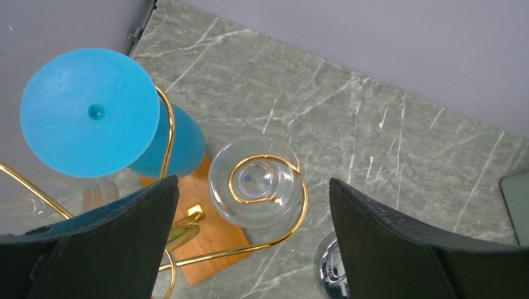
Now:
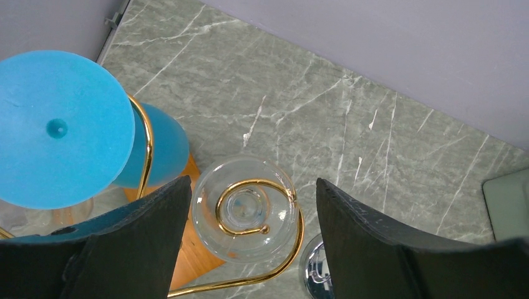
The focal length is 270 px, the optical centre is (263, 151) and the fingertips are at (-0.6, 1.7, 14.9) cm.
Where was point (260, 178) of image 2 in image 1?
[267, 154]
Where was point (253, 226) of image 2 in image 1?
[262, 196]
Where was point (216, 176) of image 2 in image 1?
[228, 153]
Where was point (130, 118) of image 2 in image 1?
[155, 103]
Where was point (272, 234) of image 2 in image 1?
[280, 202]
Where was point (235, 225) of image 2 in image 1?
[246, 195]
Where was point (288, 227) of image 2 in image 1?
[294, 198]
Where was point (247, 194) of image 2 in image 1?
[257, 168]
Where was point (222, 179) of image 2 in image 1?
[234, 155]
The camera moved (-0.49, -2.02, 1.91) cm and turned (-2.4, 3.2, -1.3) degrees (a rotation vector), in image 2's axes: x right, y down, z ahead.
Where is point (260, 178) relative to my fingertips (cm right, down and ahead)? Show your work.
Match in image 1: (267, 154)
Lens distortion: small
With the camera's turn undone = (267, 154) rotated by (2.4, -3.2, 1.3) degrees = (252, 143)
Shift in y = 143 − 178 = -35 px
Pixels from centre = 143 − 151 = -8 px
Depth = (focal length × move down − pixels from centre × move ahead) ÷ shift = (270 × (-2.02) − (-8) × 1.91) ÷ (-35) = (-545.4 − (-15.28)) ÷ (-35) = -530.12 ÷ (-35) = 15.1 cm
Right of the camera = (x − centre x) × depth ÷ focal length = (260 − 263) × 15.1 ÷ 270 = -0.2 cm
Down from the camera = (y − centre y) × depth ÷ focal length = (178 − 151) × 15.1 ÷ 270 = 1.5 cm
From the fingertips = (right, down, depth) − fingertips = (-0.2, 1.5, 15.1) − (-0.6, 1.7, 14.9) = (0.4, -0.2, 0.2) cm
Is that point where the fingertips would close? yes
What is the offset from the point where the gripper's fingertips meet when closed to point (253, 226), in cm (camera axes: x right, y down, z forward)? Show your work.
Match in image 1: (262, 196)
Lens distortion: small
With the camera's turn undone = (262, 196) rotated by (2.4, -3.2, 1.3) degrees = (246, 184)
Shift in y = 184 − 226 = -42 px
Pixels from centre = 184 − 151 = 33 px
Depth = (focal length × move down − pixels from centre × move ahead) ÷ shift = (270 × (-2.02) − 33 × 1.91) ÷ (-42) = (-545.4 − 63.03) ÷ (-42) = -608.43 ÷ (-42) = 14.5 cm
Right of the camera = (x − centre x) × depth ÷ focal length = (253 − 263) × 14.5 ÷ 270 = -0.5 cm
Down from the camera = (y − centre y) × depth ÷ focal length = (226 − 151) × 14.5 ÷ 270 = 4.0 cm
From the fingertips = (right, down, depth) − fingertips = (-0.5, 4.0, 14.5) − (-0.6, 1.7, 14.9) = (0.1, 2.3, -0.4) cm
Is that point where the fingertips would close? maybe
